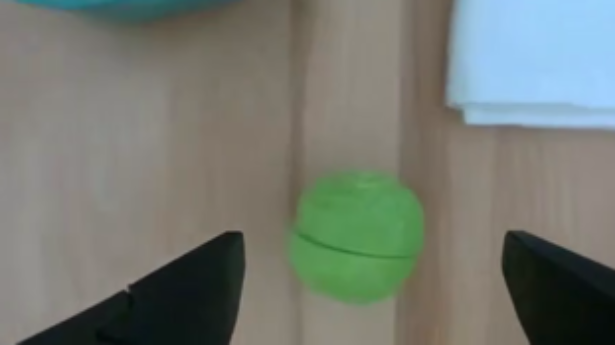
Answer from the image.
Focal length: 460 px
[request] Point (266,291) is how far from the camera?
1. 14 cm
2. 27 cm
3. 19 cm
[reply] 3.
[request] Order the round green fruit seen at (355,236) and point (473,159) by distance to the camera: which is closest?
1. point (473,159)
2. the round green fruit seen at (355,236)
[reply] 2.
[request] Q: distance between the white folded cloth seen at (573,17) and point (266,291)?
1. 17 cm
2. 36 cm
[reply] 1.
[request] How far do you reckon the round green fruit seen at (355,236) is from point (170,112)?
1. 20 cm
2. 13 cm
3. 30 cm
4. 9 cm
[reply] 4.
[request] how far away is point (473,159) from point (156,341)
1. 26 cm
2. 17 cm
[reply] 2.
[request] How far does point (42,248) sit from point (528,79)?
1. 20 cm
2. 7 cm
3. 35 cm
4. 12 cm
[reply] 1.
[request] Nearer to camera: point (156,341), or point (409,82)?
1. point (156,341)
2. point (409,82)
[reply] 1.
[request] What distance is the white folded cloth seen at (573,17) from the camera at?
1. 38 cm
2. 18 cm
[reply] 2.
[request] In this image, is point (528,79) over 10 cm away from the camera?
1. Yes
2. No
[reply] 1.
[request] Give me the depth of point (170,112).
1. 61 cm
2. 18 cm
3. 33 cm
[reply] 2.
